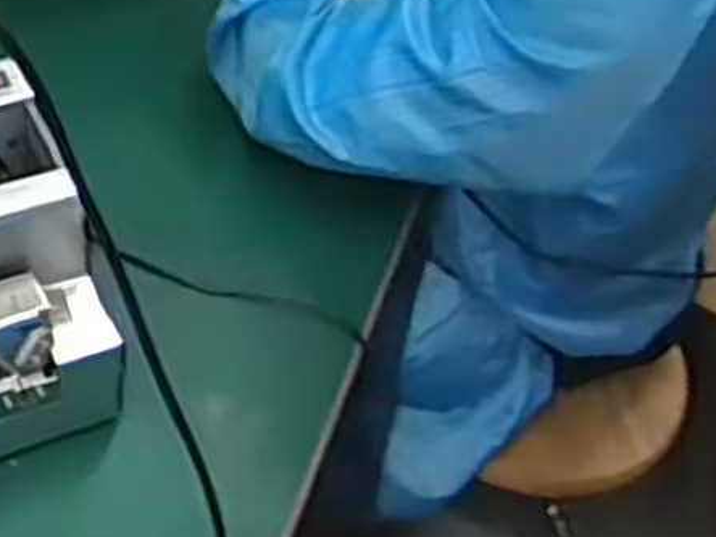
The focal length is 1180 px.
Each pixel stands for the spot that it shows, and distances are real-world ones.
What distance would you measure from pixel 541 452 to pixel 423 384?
0.460 ft

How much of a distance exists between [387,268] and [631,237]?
176 mm

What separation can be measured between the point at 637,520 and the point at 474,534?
219mm

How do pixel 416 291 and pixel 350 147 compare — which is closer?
pixel 350 147

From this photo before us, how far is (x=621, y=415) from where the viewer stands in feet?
3.98

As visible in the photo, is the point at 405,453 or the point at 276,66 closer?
the point at 276,66

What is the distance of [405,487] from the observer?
1.17 meters

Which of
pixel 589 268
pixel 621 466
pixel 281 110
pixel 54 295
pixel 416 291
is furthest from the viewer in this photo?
pixel 621 466

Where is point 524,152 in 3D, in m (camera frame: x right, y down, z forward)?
(0.108, -0.077, 0.811)

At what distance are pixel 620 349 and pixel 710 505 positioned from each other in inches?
22.97

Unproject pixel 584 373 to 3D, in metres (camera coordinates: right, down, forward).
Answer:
(0.216, 0.102, 1.195)

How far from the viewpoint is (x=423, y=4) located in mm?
801

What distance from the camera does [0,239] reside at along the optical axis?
2.138 feet

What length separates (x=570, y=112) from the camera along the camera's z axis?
0.80 m

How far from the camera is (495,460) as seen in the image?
1.18 metres

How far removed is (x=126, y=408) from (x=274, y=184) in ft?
0.83

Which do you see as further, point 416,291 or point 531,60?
point 416,291

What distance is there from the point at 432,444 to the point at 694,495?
579mm

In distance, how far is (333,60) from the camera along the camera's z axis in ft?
2.73

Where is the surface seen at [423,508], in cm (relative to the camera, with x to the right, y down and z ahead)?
(6.3, 23.7, 118.6)

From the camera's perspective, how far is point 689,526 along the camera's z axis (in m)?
1.64

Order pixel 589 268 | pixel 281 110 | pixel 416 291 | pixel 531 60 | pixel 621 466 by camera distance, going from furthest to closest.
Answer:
pixel 621 466
pixel 416 291
pixel 589 268
pixel 281 110
pixel 531 60

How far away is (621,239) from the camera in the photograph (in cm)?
90.7
